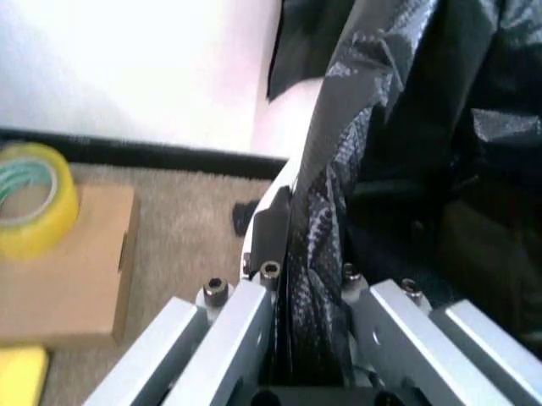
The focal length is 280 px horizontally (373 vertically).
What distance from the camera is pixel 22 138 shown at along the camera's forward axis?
18.68 inches

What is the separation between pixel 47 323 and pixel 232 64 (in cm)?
37.6

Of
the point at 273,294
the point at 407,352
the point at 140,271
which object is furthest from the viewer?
the point at 140,271

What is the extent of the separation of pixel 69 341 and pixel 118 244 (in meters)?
0.114

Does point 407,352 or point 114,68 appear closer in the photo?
point 407,352

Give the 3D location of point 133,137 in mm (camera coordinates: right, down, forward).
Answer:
(-255, -94, 508)

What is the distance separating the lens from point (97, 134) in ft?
1.615

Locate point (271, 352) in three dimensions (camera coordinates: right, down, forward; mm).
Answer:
(1, 37, 91)

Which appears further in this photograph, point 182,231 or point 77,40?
point 182,231

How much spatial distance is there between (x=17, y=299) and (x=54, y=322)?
5.4cm

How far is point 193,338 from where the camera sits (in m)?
0.077

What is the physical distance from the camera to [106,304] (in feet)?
1.238

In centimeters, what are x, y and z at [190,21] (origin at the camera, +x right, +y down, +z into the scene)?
(-11.3, -19.5, 38.7)

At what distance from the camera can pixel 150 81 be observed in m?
0.440

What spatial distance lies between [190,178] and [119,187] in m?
0.145

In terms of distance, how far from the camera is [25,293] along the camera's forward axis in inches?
14.11

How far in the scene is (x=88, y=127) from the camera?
481 millimetres

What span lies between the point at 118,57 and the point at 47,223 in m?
0.204

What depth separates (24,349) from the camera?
1.151 feet

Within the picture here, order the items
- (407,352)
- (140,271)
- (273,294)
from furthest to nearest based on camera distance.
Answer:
1. (140,271)
2. (273,294)
3. (407,352)

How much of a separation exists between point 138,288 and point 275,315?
0.427m

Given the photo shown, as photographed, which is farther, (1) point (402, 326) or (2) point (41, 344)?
(2) point (41, 344)

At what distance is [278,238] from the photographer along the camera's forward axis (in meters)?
0.111
